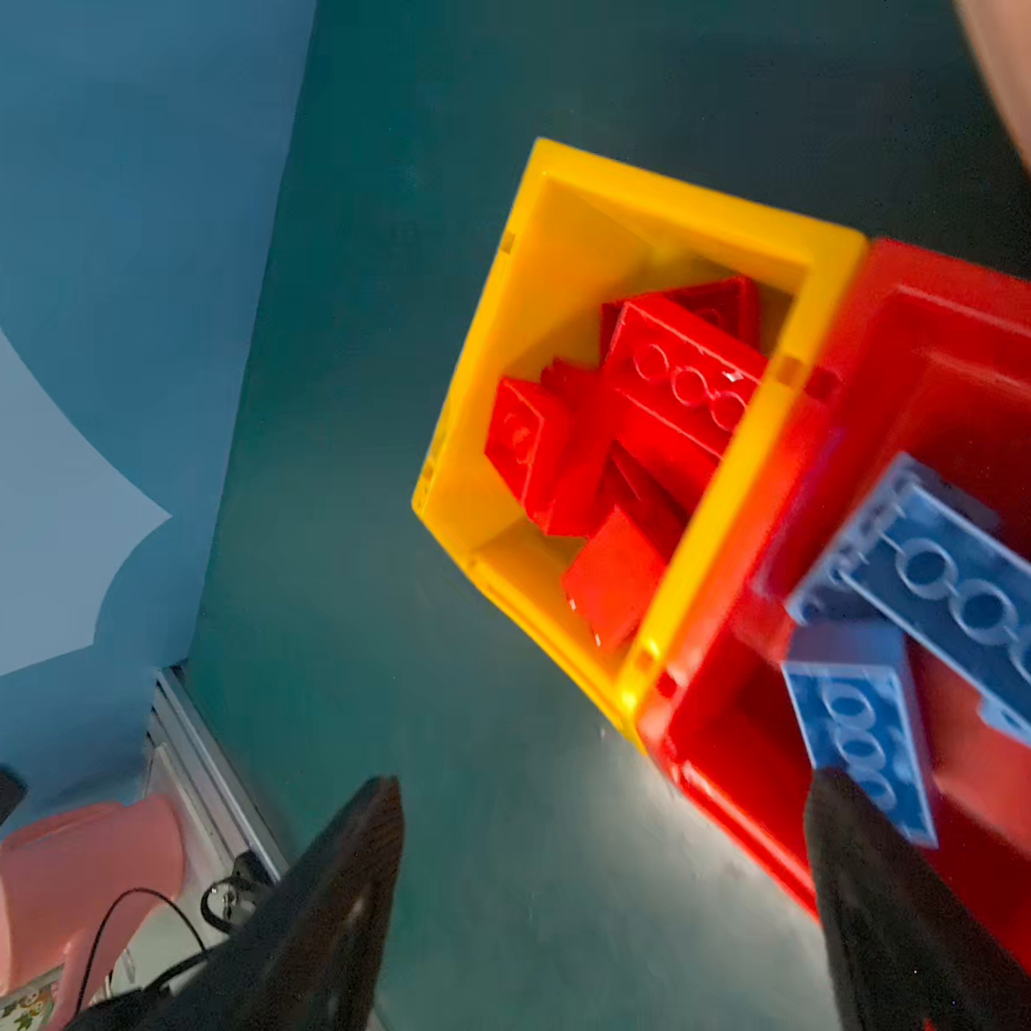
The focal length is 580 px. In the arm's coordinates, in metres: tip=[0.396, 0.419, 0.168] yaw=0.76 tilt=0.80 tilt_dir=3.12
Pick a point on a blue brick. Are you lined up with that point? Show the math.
Blue brick: at (847, 671)
Going straight down, the gripper lands at: (816, 644)
Gap right in the image ≈ 0.022 m
Gap up in the image ≈ 0.004 m
Image right, in the arm's axes = (cos(yaw), sin(yaw)) = (cos(0.76), sin(0.76)) = (0.725, 0.689)
Image up, in the arm's axes = (-sin(yaw), cos(yaw)) = (-0.689, 0.725)
Move = gap right × image right + gap up × image up = 0.022 × (0.725, 0.689) + 0.004 × (-0.689, 0.725) = (0.013, 0.018) m
Target = tip + move = (0.396, 0.419) + (0.013, 0.018) = (0.409, 0.437) m
Length of the move = √(0.013² + 0.018²) = 0.022 m
Lined up (within 0.02 m)? 0.022 ≥ 0.02, so no
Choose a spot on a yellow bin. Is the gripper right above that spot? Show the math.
Yellow bin: at (652, 216)
Going straight down, the gripper lands at: (816, 644)
Gap right in the image ≈ -0.027 m
Gap up in the image ≈ 0.132 m
Image right, in the arm's axes = (cos(yaw), sin(yaw)) = (cos(0.76), sin(0.76)) = (0.725, 0.689)
Image up, in the arm's axes = (-sin(yaw), cos(yaw)) = (-0.689, 0.725)
Move = gap right × image right + gap up × image up = -0.027 × (0.725, 0.689) + 0.132 × (-0.689, 0.725) = (-0.111, 0.077) m
Target = tip + move = (0.396, 0.419) + (-0.111, 0.077) = (0.285, 0.496) m
Length of the move = √((-0.111)² + 0.077²) = 0.135 m
Lined up (within 0.02 m)? 0.135 ≥ 0.02, so no
